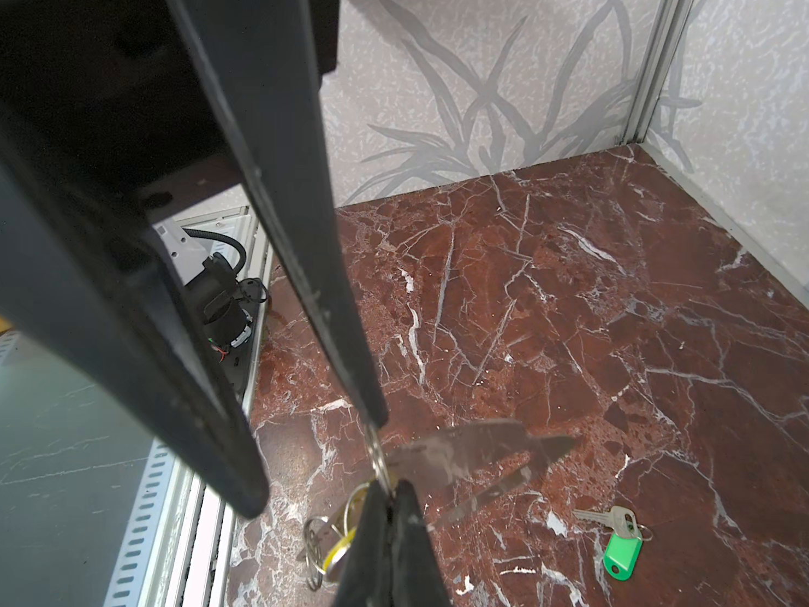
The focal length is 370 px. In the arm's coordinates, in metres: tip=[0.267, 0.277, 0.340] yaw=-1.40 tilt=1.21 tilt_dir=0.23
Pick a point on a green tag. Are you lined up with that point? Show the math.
Green tag: at (623, 549)
Going straight down, the gripper lands at: (437, 601)
Gap right in the picture ≈ 0.173 m
Gap up in the picture ≈ 0.030 m
Picture right, in the arm's axes = (cos(yaw), sin(yaw)) = (cos(-1.40), sin(-1.40)) = (0.170, -0.985)
Picture up, in the arm's axes = (-sin(yaw), cos(yaw)) = (0.985, 0.170)
Move = gap right · picture right + gap up · picture up = 0.173 · (0.170, -0.985) + 0.030 · (0.985, 0.170) = (0.059, -0.165) m
Target = tip + move = (0.267, 0.277) + (0.059, -0.165) = (0.326, 0.112) m
Distance to move = √(0.059² + (-0.165)²) = 0.175 m
Lined up (within 0.02 m)? 0.175 ≥ 0.02, so no
